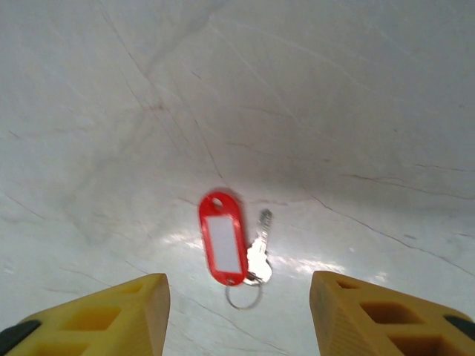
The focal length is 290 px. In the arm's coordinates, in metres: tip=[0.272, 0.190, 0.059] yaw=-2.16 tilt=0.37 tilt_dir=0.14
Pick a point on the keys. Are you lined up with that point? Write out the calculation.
Keys: at (223, 237)
Going straight down, the gripper lands at: (264, 233)
Error right in the image ≈ -0.020 m
Error up in the image ≈ -0.004 m
Image right, in the arm's axes = (cos(yaw), sin(yaw)) = (cos(-2.16), sin(-2.16)) = (-0.556, -0.831)
Image up, in the arm's axes = (-sin(yaw), cos(yaw)) = (0.831, -0.556)
Move = error right × image right + error up × image up = -0.020 × (-0.556, -0.831) + (-0.004) × (0.831, -0.556) = (0.008, 0.019) m
Target = tip + move = (0.272, 0.190) + (0.008, 0.019) = (0.280, 0.209) m
Length of the move = √(0.008² + 0.019²) = 0.021 m
Lined up (within 0.02 m)? 0.021 ≥ 0.02, so no
